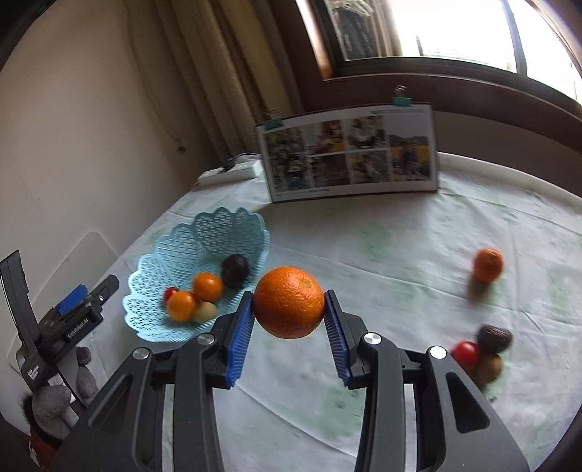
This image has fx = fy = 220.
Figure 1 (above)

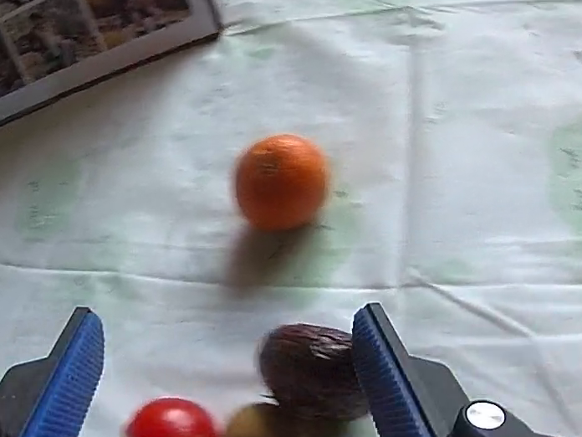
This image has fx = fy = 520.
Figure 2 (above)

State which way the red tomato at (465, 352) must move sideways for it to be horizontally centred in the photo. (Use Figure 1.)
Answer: Left
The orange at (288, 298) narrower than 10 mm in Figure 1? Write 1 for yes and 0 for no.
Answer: 0
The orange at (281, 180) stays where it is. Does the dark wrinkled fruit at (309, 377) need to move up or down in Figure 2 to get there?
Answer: Up
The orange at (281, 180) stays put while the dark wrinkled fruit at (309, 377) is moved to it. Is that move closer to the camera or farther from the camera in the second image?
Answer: Farther
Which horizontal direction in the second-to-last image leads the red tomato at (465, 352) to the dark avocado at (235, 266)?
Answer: Left
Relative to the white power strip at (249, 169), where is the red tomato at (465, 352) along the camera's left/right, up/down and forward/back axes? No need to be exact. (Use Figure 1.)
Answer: Right: 232 mm, then down: 255 mm, then back: 388 mm
